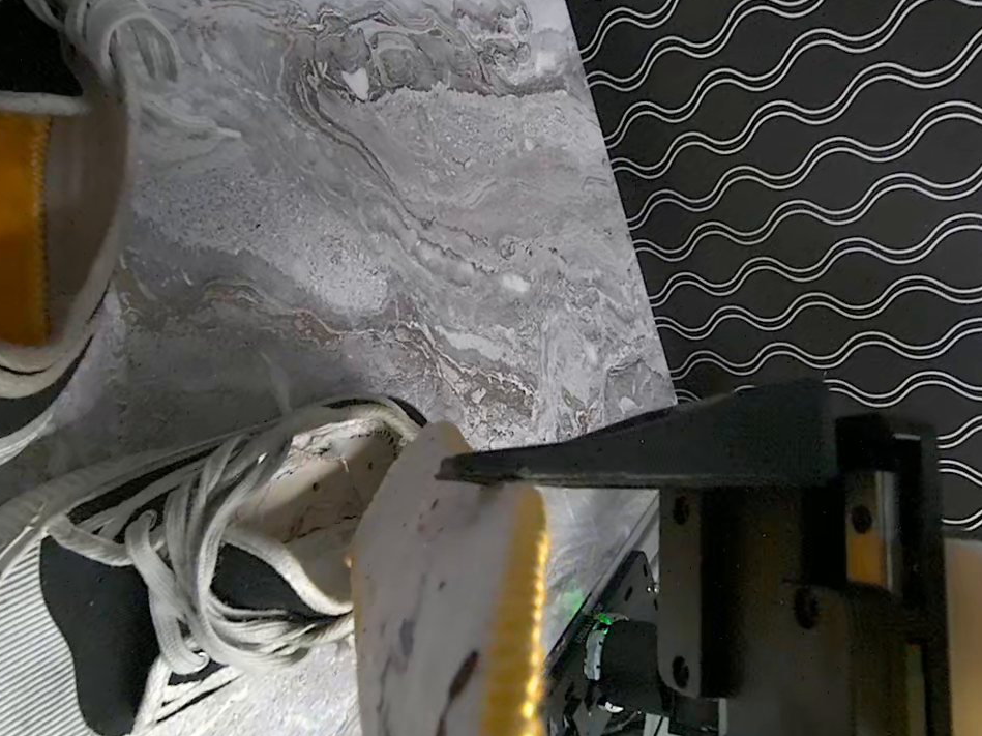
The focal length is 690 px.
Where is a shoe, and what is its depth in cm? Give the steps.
Pixel: (160, 571)
Edge pixels: (102, 465), (210, 693)
Size in the image = √((210 − 102)² + (693 − 465)²) = 252 px
Real size ≈ 9.3 cm
Distance = focal length × real size / size in the image = 690 × 9.3 / 252 = 25.5 cm
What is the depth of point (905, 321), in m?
0.587
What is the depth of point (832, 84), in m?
0.556
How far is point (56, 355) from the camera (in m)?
0.215
